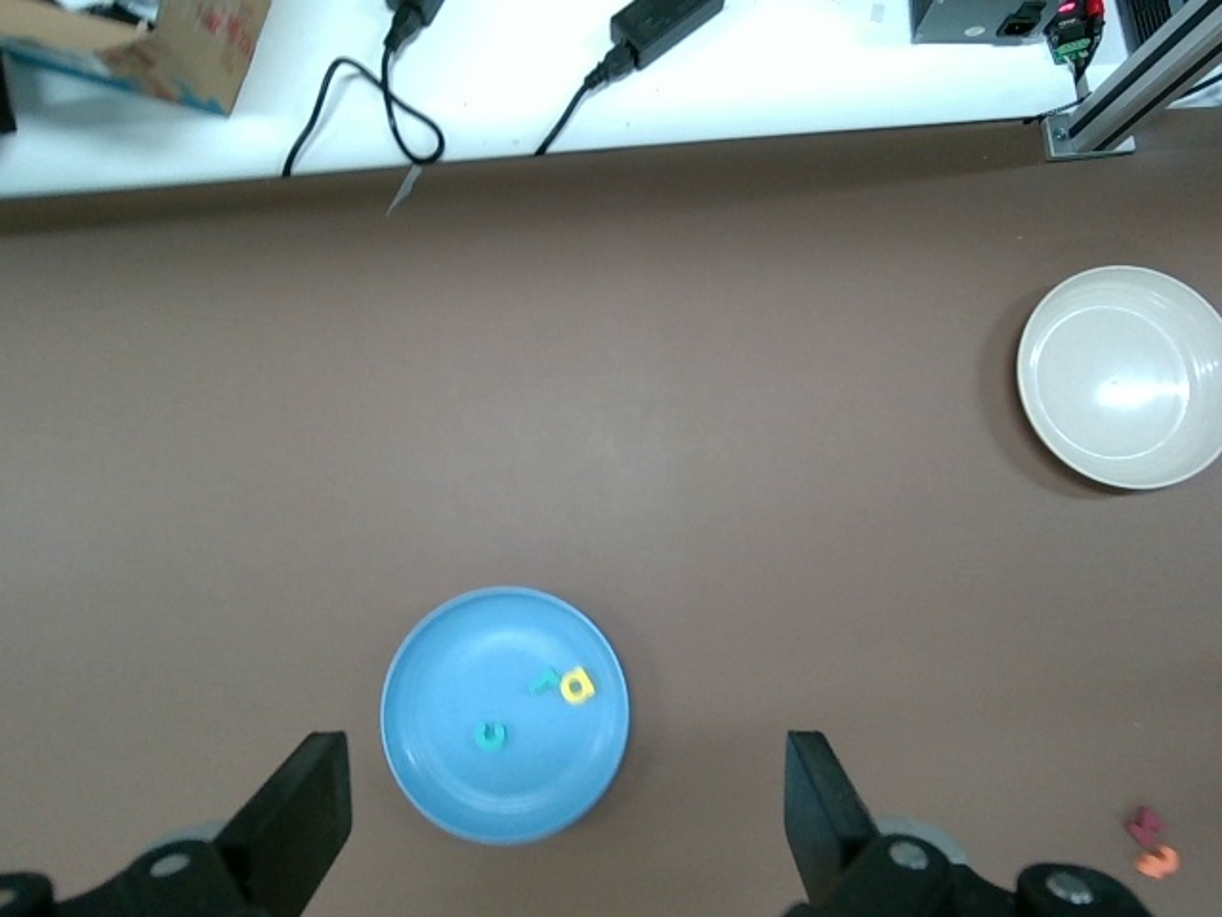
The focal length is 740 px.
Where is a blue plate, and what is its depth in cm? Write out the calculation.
Pixel: (506, 688)
Edge pixels: (505, 587), (505, 843)
Apparent span = 843 - 587 = 256 px
Actual span ~ 19.8 cm
Depth = focal length * actual span / apparent span = 740 * 19.8 / 256 = 57.2 cm
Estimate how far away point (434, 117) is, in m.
0.652
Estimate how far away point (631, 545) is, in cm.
63.0
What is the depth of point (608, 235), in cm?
66.6
